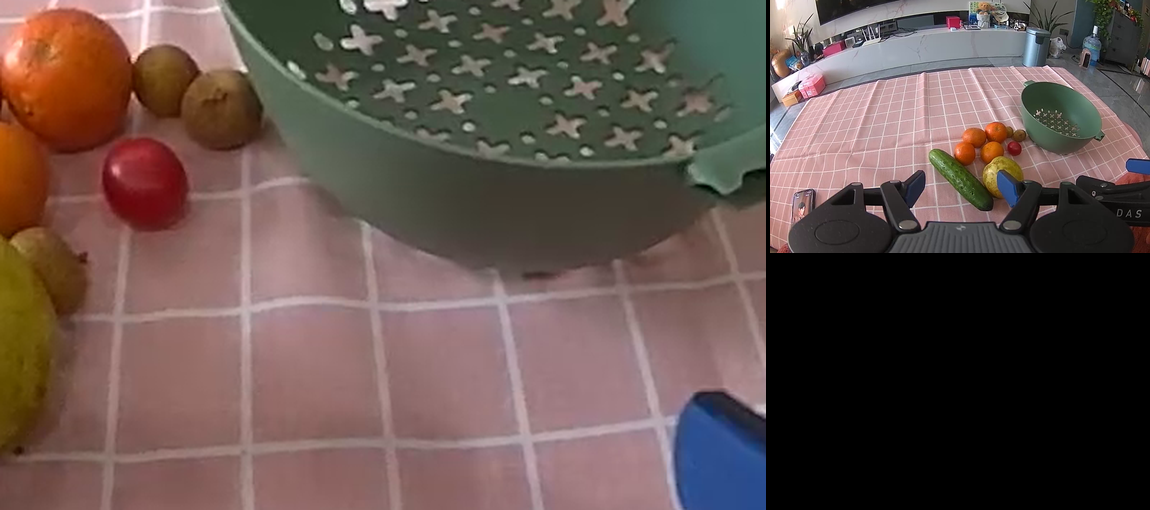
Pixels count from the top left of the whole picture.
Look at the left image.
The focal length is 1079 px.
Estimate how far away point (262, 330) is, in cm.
31.4
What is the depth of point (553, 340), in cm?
31.4
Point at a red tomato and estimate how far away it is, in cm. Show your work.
Position in the image: (146, 182)
Edge pixels: (145, 137), (145, 232)
Apparent size = 232 - 137 = 95 px
True size ≈ 3.0 cm
Distance from the camera = focal length · true size / apparent size = 1079 · 3.0 / 95 = 34.1 cm
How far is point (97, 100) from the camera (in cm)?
34.5
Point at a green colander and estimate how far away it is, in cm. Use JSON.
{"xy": [526, 23], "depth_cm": 40.9}
